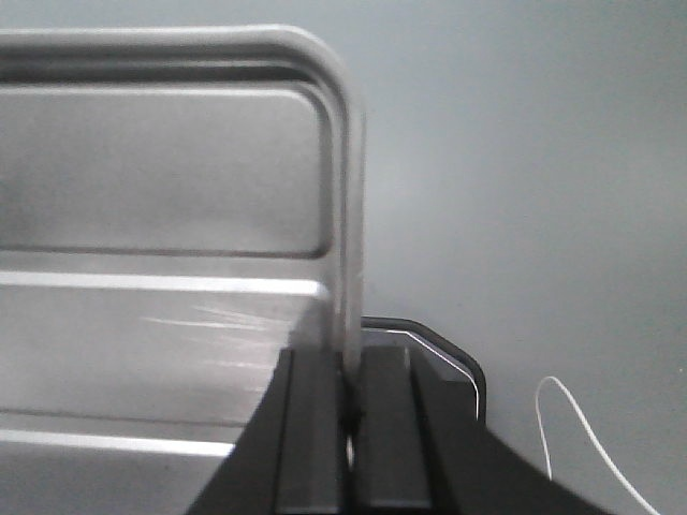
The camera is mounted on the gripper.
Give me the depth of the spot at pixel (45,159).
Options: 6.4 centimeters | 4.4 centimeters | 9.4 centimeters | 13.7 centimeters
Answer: 13.7 centimeters
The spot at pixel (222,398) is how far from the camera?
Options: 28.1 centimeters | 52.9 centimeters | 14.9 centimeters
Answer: 14.9 centimeters
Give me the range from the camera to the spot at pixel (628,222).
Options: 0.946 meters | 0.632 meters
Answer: 0.946 meters
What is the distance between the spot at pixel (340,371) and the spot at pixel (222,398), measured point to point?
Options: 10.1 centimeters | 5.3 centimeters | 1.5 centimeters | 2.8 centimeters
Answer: 5.3 centimeters
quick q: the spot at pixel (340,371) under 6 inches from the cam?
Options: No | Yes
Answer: Yes
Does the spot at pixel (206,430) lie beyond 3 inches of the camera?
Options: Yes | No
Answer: Yes
